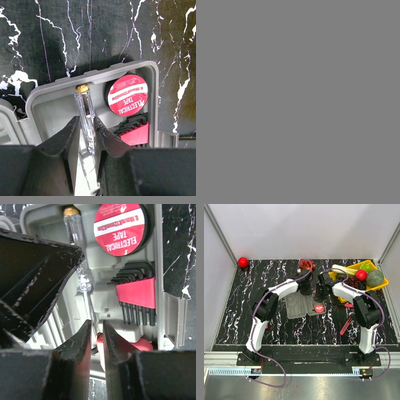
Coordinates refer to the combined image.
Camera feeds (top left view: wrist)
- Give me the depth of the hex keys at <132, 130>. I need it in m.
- 0.176 meters
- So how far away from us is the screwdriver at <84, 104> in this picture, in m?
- 0.145 meters
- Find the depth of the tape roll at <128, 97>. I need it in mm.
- 153 millimeters
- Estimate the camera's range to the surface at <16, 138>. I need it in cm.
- 12.5 centimeters
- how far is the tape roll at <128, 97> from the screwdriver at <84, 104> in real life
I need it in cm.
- 4.2 centimeters
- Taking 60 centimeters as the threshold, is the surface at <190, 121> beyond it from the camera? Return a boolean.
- false
